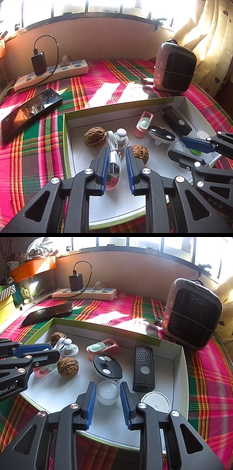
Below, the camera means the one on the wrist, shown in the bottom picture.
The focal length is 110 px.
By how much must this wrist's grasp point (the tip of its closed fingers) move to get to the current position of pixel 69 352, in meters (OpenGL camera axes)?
(-0.059, 0.043, -0.025)

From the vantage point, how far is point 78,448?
82 millimetres

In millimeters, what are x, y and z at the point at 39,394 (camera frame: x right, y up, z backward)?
(-105, -56, -116)

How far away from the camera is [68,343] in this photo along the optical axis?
144 millimetres

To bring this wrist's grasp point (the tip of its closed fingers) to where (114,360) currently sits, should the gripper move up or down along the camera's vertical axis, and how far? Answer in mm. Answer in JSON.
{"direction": "up", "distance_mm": 31}

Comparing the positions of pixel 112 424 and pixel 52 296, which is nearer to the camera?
pixel 112 424

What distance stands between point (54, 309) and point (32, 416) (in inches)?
11.12

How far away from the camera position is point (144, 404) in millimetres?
79

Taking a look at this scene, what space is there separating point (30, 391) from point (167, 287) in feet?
1.735

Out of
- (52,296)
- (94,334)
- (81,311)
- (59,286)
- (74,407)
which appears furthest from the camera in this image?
(59,286)

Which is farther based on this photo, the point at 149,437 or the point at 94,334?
the point at 94,334

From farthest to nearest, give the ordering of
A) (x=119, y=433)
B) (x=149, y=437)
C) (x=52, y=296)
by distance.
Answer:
(x=52, y=296)
(x=119, y=433)
(x=149, y=437)

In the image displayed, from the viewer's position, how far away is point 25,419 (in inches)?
3.51

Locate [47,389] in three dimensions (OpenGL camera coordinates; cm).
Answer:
(-9.4, -4.9, -12.4)

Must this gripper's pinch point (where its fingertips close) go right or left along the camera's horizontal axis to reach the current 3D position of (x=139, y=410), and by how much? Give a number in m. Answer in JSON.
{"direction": "right", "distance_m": 0.028}

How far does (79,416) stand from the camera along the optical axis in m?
0.067

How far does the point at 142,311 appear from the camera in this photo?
29.7 cm

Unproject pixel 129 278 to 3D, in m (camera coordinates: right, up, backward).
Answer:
(0.064, 0.317, -0.385)

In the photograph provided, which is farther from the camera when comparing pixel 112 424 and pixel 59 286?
pixel 59 286

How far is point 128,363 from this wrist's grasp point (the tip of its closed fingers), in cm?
5.3

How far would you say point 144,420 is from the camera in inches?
2.47

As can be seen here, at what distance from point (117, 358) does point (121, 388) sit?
6.8 centimetres

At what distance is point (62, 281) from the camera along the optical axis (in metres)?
0.447

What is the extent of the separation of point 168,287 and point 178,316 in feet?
0.955

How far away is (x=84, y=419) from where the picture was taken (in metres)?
0.066

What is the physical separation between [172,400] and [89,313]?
25.4cm

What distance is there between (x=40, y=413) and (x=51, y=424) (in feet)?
0.038
